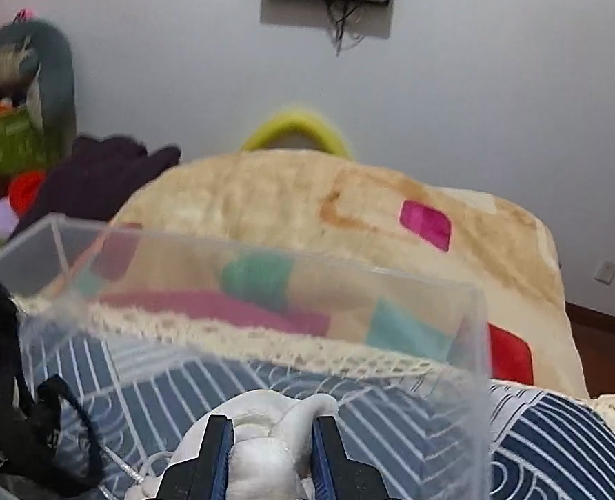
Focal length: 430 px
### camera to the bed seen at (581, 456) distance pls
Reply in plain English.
The bed seen at (581, 456) lies at roughly 16.3 cm from the camera.

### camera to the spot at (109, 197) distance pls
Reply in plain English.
The spot at (109, 197) lies at roughly 65.8 cm from the camera.

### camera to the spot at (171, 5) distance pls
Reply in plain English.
The spot at (171, 5) lies at roughly 127.6 cm from the camera.

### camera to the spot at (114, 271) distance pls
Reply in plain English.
The spot at (114, 271) lies at roughly 24.4 cm from the camera.

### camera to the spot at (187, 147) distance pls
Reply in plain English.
The spot at (187, 147) lies at roughly 153.9 cm from the camera.

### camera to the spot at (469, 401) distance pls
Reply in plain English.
The spot at (469, 401) lies at roughly 13.9 cm from the camera.

